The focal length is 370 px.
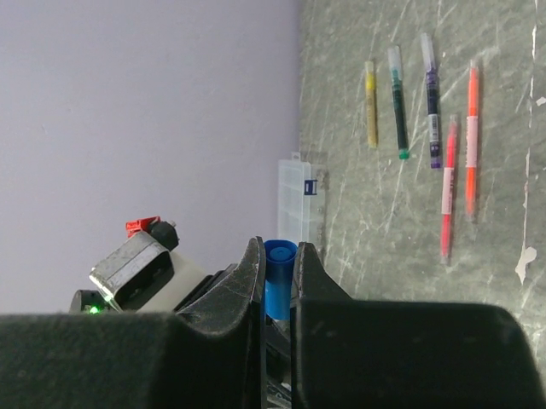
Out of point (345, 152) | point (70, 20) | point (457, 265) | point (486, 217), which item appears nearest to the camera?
point (486, 217)

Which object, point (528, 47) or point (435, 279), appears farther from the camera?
point (435, 279)

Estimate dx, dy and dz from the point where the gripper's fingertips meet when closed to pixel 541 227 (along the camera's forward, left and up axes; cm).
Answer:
(13.1, -21.0, -0.1)

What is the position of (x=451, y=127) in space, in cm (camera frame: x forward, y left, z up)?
(36.0, -18.1, 7.8)

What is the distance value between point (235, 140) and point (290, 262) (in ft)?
2.141

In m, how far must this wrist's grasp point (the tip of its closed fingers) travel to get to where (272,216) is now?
0.633

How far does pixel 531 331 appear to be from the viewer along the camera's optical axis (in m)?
0.292

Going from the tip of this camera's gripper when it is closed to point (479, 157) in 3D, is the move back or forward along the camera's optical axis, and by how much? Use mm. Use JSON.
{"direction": "forward", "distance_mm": 186}

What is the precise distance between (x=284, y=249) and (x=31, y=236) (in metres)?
0.661

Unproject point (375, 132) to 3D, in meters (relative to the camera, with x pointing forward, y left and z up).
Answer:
(0.496, -0.141, 0.099)

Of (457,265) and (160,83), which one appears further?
(160,83)

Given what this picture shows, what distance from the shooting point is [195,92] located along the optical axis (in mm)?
715

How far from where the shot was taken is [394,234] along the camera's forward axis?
46.6 centimetres

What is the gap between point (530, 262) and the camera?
0.290 meters

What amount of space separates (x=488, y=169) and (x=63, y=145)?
0.648 meters

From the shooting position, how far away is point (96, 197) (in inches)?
26.66

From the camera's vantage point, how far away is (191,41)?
0.706 metres

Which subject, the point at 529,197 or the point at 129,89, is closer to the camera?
the point at 529,197

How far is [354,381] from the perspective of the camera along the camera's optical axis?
3.0 cm

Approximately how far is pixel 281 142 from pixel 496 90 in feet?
1.625

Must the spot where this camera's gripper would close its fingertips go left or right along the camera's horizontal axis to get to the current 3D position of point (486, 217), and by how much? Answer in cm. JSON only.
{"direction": "right", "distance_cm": 19.4}

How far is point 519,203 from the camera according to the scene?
0.297 m

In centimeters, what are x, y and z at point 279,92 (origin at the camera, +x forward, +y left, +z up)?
(76.6, -1.4, 23.2)

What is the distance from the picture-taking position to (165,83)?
0.697 metres

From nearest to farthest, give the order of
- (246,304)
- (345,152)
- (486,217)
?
(246,304) < (486,217) < (345,152)

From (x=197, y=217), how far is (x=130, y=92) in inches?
10.08
